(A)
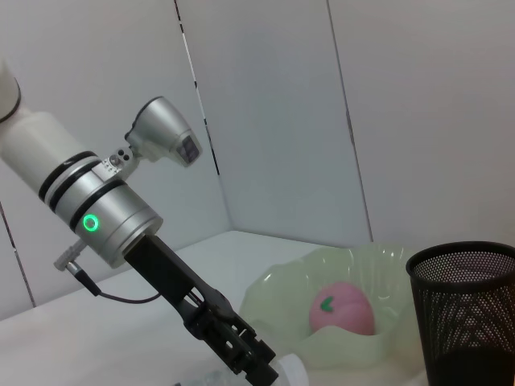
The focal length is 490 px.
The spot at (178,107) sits 94.7cm from the camera.
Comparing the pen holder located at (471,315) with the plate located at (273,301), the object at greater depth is the plate.
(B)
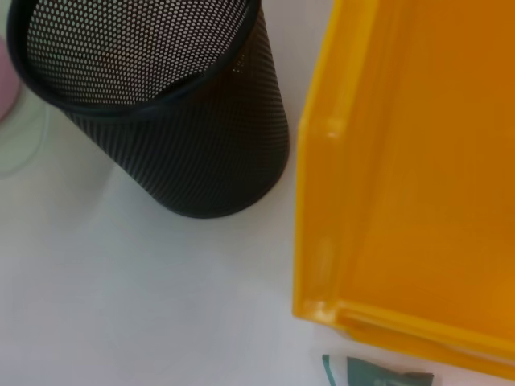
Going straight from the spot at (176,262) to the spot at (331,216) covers 11.5cm.
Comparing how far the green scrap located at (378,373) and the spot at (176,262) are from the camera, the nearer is the green scrap located at (378,373).
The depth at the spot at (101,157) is 25.6cm.
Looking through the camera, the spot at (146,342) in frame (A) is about 60.0cm away.
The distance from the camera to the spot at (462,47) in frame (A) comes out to 50.2cm.
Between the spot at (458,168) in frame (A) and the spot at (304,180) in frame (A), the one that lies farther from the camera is the spot at (304,180) in frame (A).
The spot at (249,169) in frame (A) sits 90.0cm from the camera.
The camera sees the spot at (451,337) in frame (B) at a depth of 14.2cm.
